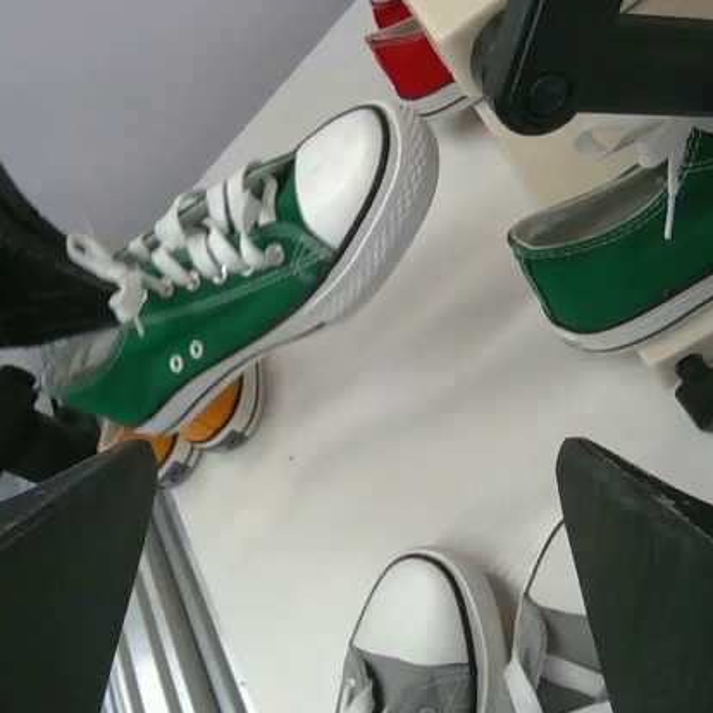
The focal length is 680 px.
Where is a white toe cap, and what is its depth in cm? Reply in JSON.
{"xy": [412, 620], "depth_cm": 31.6}
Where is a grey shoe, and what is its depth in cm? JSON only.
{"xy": [427, 650], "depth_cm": 30.3}
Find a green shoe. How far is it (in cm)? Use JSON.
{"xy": [255, 262], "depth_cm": 29.9}
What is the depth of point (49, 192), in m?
0.806
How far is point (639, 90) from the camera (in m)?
0.179
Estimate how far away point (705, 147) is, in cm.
28.3
